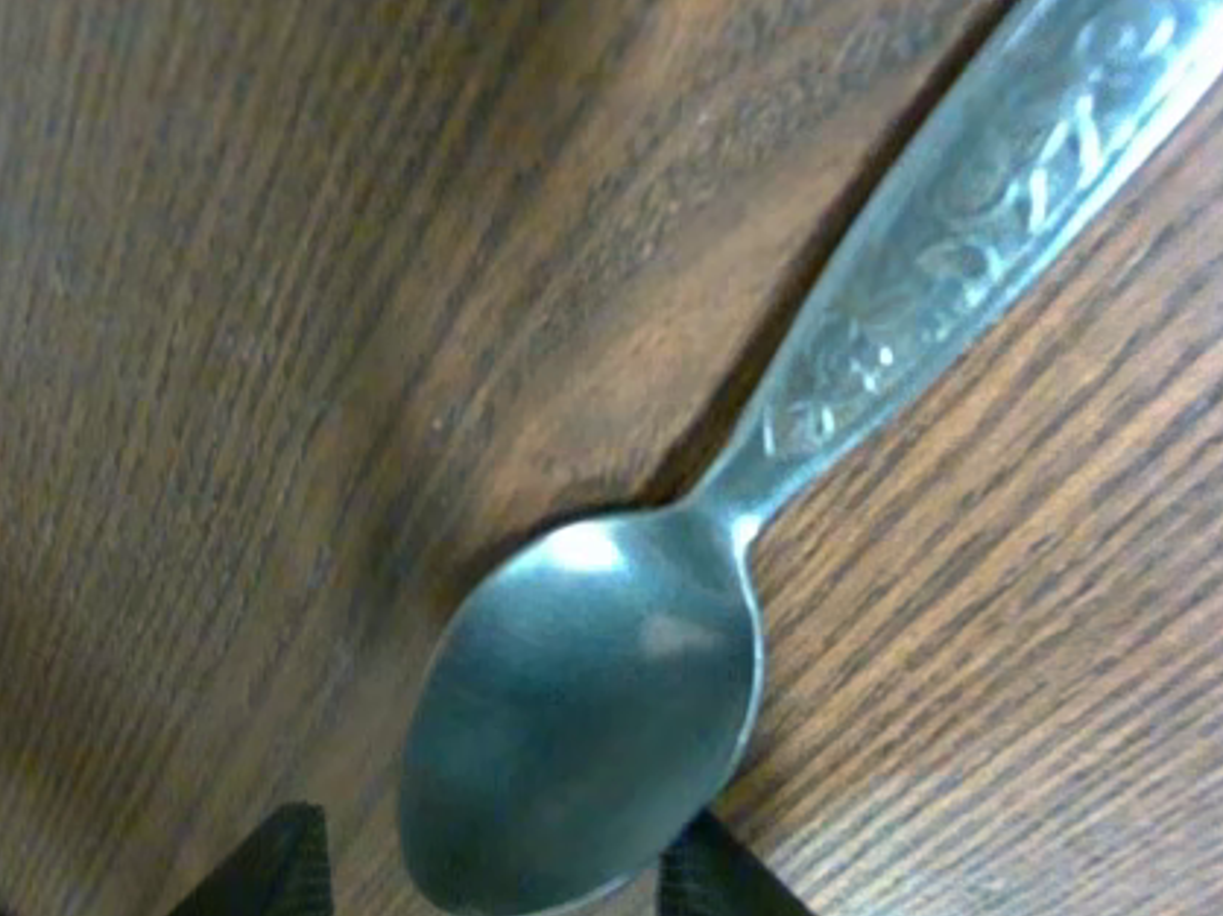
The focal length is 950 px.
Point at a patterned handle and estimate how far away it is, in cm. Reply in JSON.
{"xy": [1110, 51], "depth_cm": 5.7}
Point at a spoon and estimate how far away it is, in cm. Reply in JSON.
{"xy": [589, 706], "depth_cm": 8.7}
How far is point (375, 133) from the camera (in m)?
0.081
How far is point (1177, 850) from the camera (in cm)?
7.5
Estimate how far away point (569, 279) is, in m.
0.078
